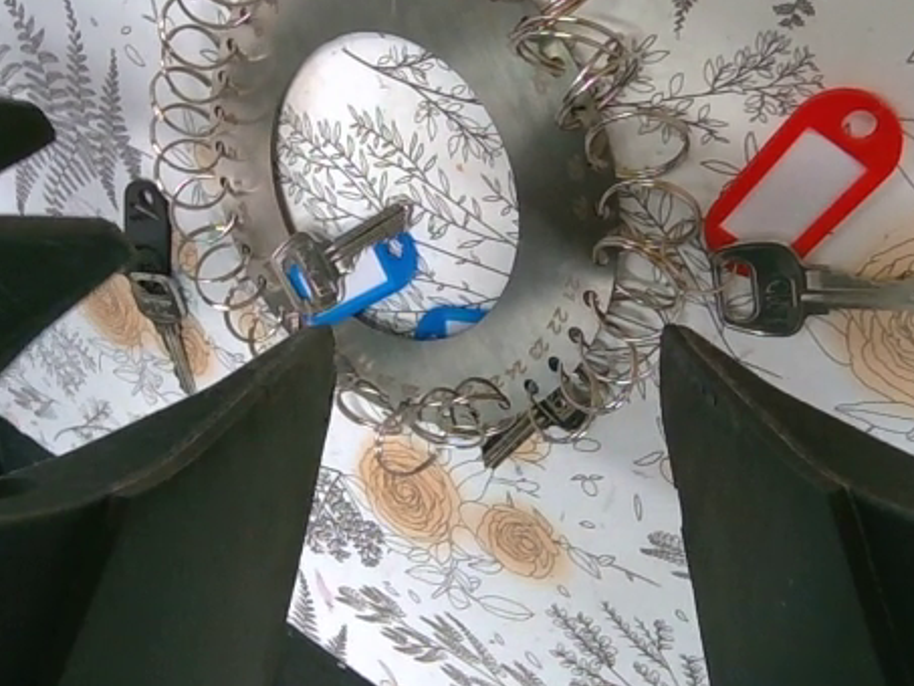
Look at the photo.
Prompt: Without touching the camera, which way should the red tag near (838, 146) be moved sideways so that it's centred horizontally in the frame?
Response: Left.

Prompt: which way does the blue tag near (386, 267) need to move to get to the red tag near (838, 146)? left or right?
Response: Right.

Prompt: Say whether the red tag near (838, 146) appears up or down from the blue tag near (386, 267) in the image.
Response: Up.

